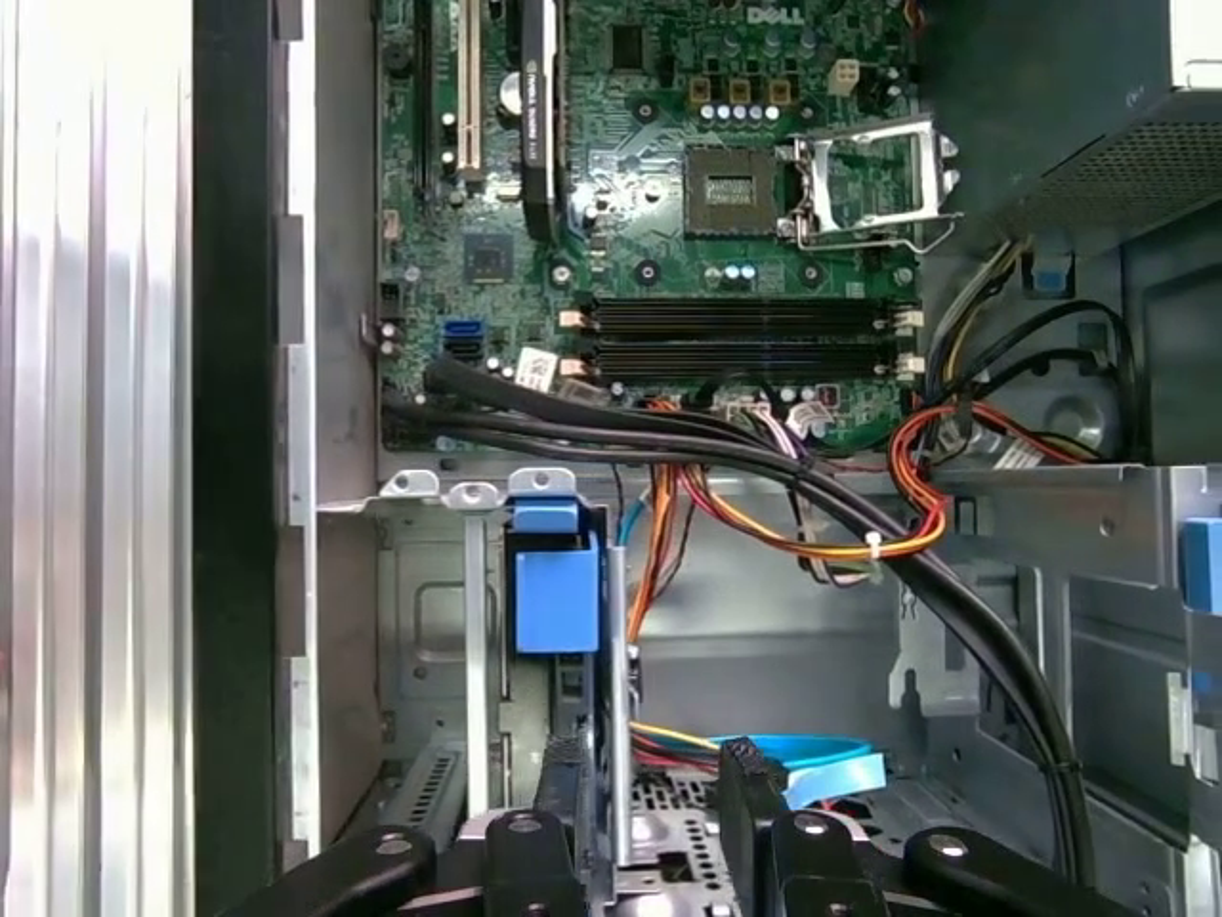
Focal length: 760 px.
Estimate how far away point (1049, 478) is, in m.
0.250
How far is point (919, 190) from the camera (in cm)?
33.5
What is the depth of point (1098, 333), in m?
0.358
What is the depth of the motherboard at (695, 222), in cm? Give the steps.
True span ≈ 23.5 cm
Opposite edges: (382, 218), (911, 225)
Apparent span = √((911 - 382)² + (225 - 218)²) = 529 px
Distance = focal length · true span / apparent span = 760 · 23.5 / 529 = 33.8 cm
